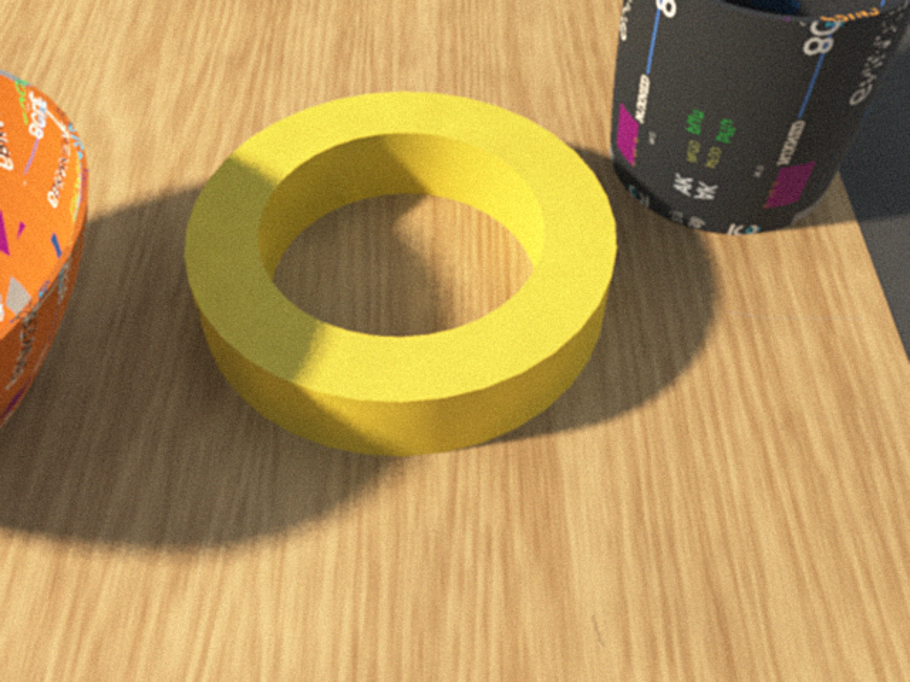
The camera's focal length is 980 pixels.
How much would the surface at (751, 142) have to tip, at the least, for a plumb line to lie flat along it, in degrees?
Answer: 2
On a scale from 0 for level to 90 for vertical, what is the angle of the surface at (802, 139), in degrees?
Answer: 88
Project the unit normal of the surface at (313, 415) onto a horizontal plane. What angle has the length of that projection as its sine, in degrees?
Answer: 90
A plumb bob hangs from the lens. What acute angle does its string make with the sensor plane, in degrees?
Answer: 52
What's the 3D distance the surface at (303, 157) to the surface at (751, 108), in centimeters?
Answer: 12.2
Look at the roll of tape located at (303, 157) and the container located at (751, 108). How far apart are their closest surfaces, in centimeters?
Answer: 2.0
